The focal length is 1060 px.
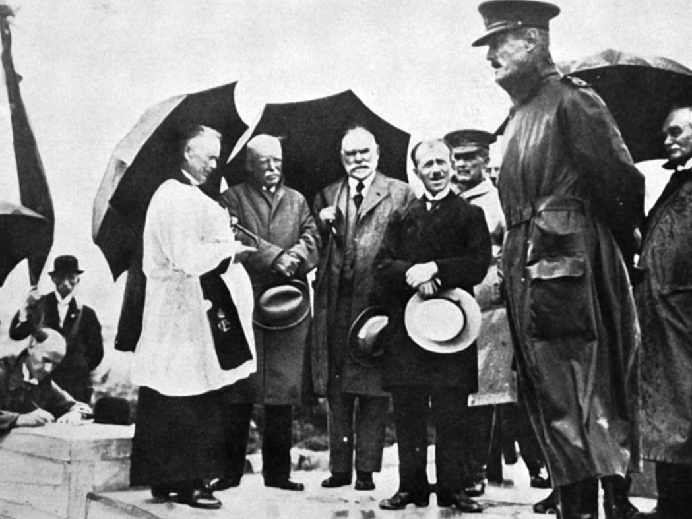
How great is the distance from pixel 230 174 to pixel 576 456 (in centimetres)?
243

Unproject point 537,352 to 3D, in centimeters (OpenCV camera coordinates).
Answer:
(100, 49, 556)

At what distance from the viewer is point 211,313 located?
593cm

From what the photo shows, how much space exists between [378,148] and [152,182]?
50.9 inches

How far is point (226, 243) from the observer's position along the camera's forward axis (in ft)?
19.5

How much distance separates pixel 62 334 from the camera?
610cm

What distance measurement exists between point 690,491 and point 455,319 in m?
1.53

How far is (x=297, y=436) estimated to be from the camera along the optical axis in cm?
592

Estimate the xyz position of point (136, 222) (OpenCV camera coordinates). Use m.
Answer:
(-1.18, -0.21, 6.04)

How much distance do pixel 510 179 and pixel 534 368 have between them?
1013 mm

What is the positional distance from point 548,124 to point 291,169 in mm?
1442

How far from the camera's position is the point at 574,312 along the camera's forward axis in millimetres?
5522

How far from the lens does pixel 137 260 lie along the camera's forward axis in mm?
6025

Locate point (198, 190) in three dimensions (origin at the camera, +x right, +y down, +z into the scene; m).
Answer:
(-0.83, -0.39, 5.99)

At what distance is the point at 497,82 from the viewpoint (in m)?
5.90

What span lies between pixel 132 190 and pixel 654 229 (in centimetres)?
290

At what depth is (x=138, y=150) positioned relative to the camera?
6044 mm

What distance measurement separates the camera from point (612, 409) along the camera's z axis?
18.1 feet
